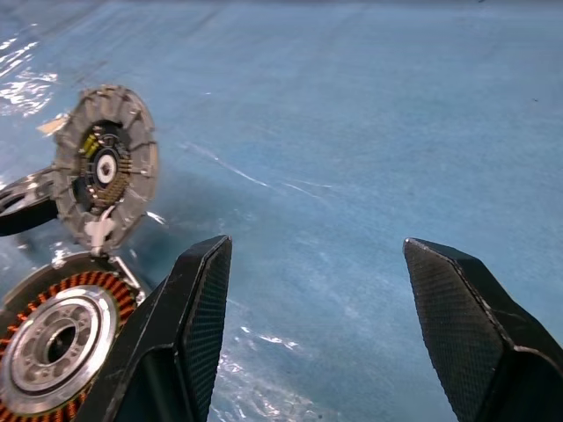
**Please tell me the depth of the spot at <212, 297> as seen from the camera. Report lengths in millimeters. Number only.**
82

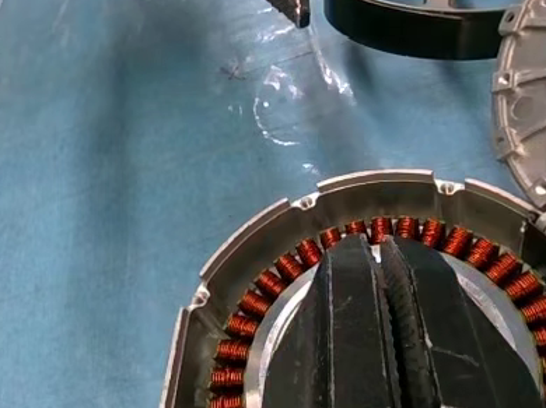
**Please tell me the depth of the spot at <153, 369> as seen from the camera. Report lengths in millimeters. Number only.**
157

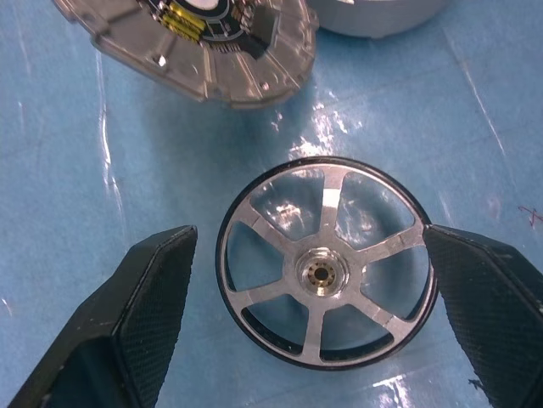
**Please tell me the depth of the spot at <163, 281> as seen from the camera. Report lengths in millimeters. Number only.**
76

